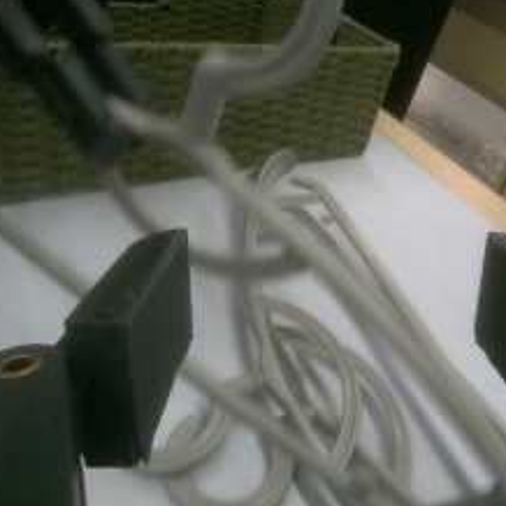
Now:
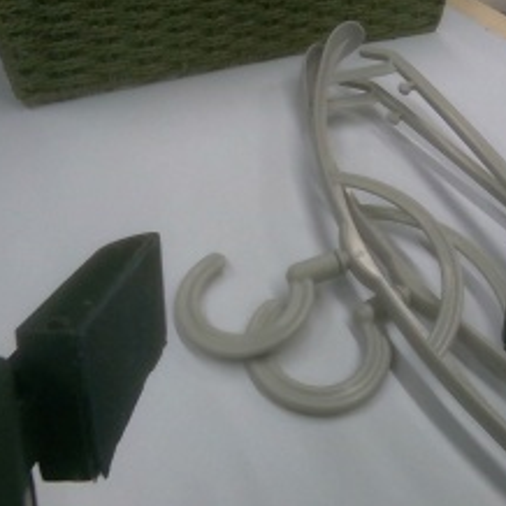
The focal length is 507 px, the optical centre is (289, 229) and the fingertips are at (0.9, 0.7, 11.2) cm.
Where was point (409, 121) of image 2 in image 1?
[329, 247]
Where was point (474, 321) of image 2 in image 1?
[368, 441]
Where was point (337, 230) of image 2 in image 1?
[257, 351]
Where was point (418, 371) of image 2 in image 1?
[317, 488]
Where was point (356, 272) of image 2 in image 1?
[270, 392]
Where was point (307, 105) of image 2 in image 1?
[241, 223]
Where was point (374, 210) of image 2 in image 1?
[290, 331]
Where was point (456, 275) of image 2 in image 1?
[354, 392]
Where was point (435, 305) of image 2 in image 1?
[335, 425]
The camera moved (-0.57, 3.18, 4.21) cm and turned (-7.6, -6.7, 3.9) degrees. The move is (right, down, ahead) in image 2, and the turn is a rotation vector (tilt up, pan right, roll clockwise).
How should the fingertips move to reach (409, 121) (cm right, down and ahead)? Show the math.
Match in image 1: (329, 247)
Lens distortion: small
With the camera's turn undone = (329, 247) rotated by (7.6, 6.7, -3.9) degrees = (389, 174)
Parallax in y = 174 - 121 = 53 px
Pixels from centre = 174 - 229 = -55 px
Depth = (focal length * move down - pixels from centre * move ahead) / parallax = (507 * 3.18 - (-55) * 4.21) / 53 = (1612.26 - (-231.55)) / 53 = 1843.81 / 53 = 34.8 cm
Right of the camera = (x - centre x) * depth / focal length = (409 - 289) * 34.8 / 507 = 8.2 cm
Down from the camera = (y - centre y) * depth / focal length = (121 - 229) * 34.8 / 507 = -7.4 cm
From the fingertips = (right, down, depth) - fingertips = (8.2, -7.4, 34.8) - (0.9, 0.7, 11.2) = (7.3, -8.1, 23.6) cm
Between the fingers? no
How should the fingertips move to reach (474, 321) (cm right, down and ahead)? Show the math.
Match in image 1: (368, 441)
Lens distortion: small
With the camera's turn undone = (368, 441) rotated by (7.6, 6.7, -3.9) degrees = (437, 363)
Parallax in y = 363 - 321 = 42 px
Pixels from centre = 363 - 229 = 134 px
Depth = (focal length * move down - pixels from centre * move ahead) / parallax = (507 * 3.18 - 134 * 4.21) / 42 = (1612.26 - 564.14) / 42 = 1048.12 / 42 = 25.0 cm
Right of the camera = (x - centre x) * depth / focal length = (474 - 289) * 25.0 / 507 = 9.1 cm
Down from the camera = (y - centre y) * depth / focal length = (321 - 229) * 25.0 / 507 = 4.5 cm
From the fingertips = (right, down, depth) - fingertips = (9.1, 4.5, 25.0) - (0.9, 0.7, 11.2) = (8.2, 3.8, 13.8) cm
Between the fingers? no
